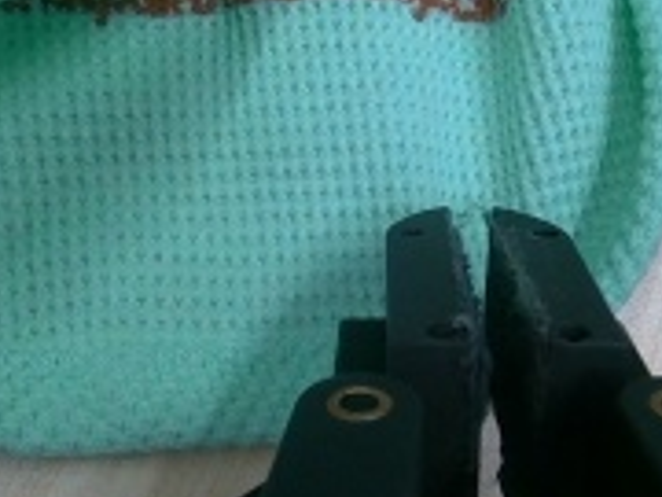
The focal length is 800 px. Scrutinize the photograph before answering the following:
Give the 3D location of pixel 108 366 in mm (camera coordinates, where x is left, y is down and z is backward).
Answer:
(29, 16, -109)

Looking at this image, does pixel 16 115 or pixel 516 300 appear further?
pixel 16 115

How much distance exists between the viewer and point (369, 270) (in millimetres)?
99

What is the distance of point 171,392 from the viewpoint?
4.03 inches

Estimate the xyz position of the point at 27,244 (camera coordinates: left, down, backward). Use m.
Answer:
(0.040, -0.001, -0.109)

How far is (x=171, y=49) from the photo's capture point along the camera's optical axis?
0.117 metres

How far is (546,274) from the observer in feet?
0.267

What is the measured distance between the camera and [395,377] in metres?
0.072

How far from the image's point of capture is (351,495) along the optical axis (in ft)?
0.191

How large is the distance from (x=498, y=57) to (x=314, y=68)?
1.14 inches

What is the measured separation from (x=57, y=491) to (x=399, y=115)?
6.9 centimetres

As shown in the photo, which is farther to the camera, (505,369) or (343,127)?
(343,127)

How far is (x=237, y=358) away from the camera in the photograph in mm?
96

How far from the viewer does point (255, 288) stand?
9.8 centimetres

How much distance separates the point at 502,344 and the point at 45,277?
0.062m

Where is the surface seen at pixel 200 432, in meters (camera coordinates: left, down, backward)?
(0.015, 0.022, -0.097)

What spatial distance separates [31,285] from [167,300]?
20 millimetres

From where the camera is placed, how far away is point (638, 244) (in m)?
0.118

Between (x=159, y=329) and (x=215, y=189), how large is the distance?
0.023 metres

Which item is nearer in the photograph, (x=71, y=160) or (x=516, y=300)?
(x=516, y=300)
